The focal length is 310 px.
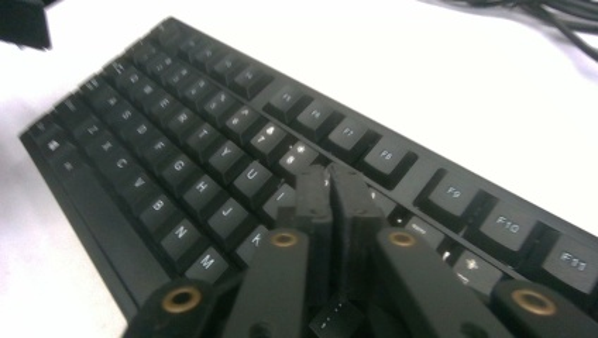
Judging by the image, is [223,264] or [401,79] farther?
[401,79]

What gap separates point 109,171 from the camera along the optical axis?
153 millimetres

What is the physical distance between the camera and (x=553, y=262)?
92mm

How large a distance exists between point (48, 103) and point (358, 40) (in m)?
0.230

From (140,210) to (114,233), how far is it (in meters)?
0.015

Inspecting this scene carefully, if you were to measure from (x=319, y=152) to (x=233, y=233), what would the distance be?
1.89 inches

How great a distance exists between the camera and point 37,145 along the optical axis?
0.180 metres

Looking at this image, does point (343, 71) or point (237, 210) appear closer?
point (237, 210)

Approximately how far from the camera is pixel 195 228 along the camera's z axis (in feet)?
0.411

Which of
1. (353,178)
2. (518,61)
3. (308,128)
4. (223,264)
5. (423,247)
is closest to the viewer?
(423,247)

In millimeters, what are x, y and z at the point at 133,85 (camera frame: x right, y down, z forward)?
(-100, -51, 184)

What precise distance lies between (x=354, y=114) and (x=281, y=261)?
0.093 m

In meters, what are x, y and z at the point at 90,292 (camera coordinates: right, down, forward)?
(-0.097, 0.058, 0.143)

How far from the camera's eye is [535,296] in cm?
5.4

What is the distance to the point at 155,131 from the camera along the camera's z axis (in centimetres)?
16.0

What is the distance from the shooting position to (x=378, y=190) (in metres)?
0.119

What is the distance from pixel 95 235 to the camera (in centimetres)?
13.8
